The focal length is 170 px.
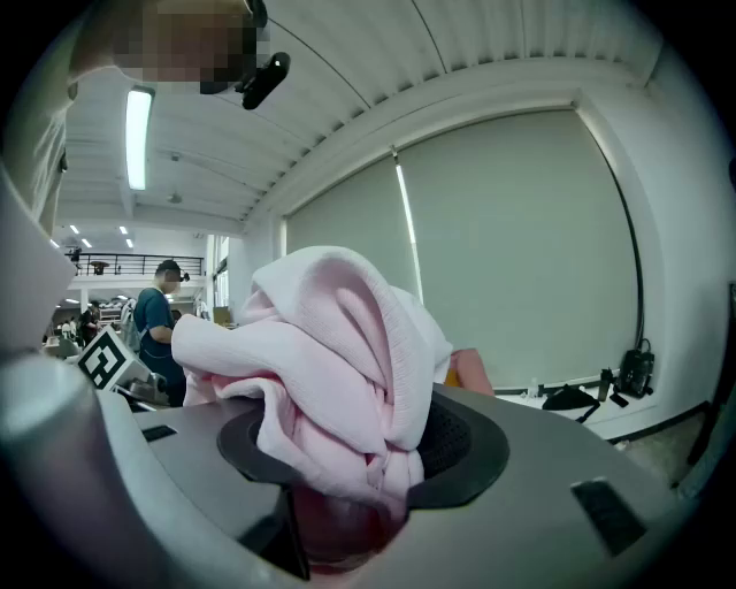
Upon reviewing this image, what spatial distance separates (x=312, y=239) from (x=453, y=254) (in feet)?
4.910

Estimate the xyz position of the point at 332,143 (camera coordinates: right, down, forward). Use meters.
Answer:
(-0.323, -1.465, 1.348)

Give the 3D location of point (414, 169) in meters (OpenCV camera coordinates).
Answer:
(0.401, -1.047, 1.240)

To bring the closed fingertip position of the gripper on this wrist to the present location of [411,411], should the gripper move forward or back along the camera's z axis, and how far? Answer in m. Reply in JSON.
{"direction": "back", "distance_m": 0.039}

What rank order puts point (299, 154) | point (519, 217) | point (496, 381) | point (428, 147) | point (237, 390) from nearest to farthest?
point (237, 390)
point (519, 217)
point (496, 381)
point (428, 147)
point (299, 154)

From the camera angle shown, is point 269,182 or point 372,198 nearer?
point 372,198

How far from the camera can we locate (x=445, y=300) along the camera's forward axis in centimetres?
119.0

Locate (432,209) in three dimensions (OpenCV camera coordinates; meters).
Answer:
(0.505, -0.648, 1.198)

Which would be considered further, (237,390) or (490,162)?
(490,162)

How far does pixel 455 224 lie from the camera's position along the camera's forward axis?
112.2 centimetres

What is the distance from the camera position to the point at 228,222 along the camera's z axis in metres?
2.236

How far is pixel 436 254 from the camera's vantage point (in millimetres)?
1213

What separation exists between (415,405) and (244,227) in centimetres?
336.5

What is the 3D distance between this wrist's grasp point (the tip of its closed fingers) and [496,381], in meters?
1.411

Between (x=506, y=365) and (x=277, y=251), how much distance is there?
2.648m

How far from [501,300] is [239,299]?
3.623 meters

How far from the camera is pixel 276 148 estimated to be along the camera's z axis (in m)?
1.362

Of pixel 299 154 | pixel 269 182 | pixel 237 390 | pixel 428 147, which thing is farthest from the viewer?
pixel 269 182

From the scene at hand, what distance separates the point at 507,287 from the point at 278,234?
2527 millimetres

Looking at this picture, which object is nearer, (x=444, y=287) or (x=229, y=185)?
(x=444, y=287)

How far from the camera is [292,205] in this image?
1966 mm

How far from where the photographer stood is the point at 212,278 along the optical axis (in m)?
4.155

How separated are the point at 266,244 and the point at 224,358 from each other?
2537mm

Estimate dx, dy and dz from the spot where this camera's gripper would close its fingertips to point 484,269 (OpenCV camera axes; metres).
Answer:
(0.808, -0.225, 0.935)

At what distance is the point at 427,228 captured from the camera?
1236 mm

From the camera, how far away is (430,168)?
1171 millimetres

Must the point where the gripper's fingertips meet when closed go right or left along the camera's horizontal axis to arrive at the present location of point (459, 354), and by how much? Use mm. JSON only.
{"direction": "right", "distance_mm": 563}
